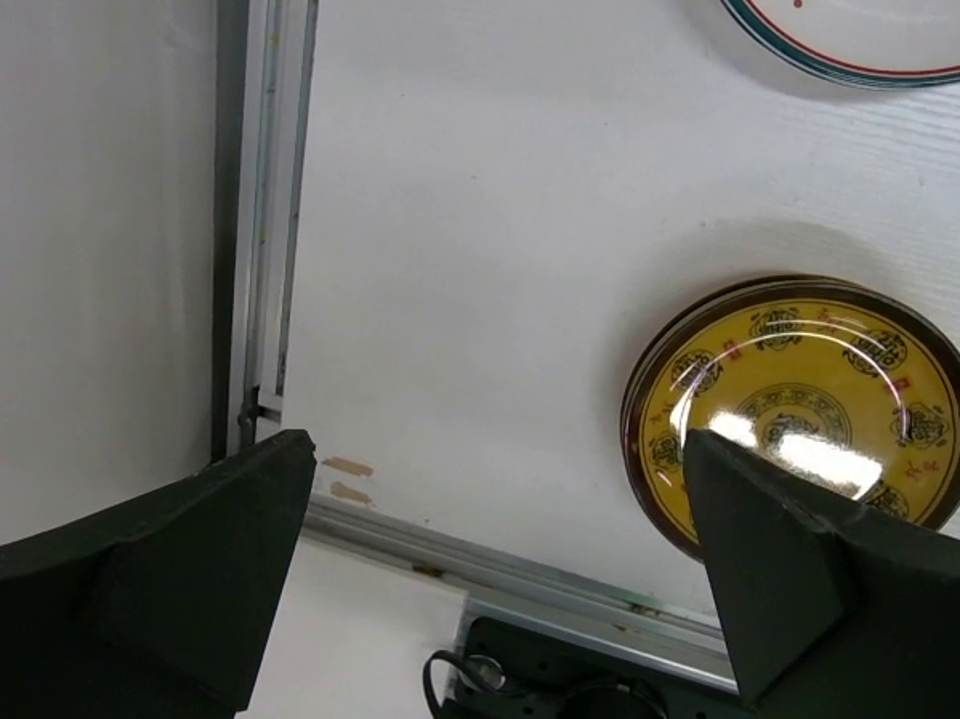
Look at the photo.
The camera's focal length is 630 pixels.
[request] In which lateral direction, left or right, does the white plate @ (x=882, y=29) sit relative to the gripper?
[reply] right
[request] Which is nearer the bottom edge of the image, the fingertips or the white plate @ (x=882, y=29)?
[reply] the fingertips
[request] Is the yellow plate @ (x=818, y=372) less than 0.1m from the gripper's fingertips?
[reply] no
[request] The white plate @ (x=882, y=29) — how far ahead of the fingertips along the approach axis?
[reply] around 0.173m
